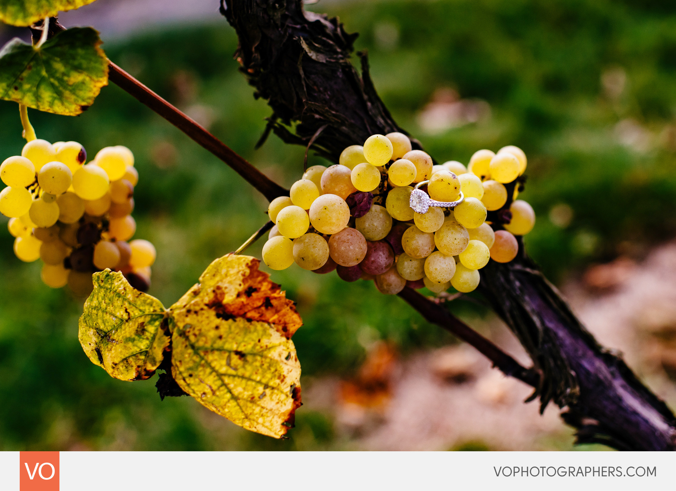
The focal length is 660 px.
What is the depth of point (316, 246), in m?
0.246
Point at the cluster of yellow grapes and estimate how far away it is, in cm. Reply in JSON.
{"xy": [391, 228], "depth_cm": 26.1}
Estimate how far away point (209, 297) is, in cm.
25.2
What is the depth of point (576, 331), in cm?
33.0
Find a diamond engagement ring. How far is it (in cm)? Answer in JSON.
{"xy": [426, 201], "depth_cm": 24.5}
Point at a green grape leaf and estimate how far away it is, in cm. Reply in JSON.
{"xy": [238, 346], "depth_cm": 25.2}
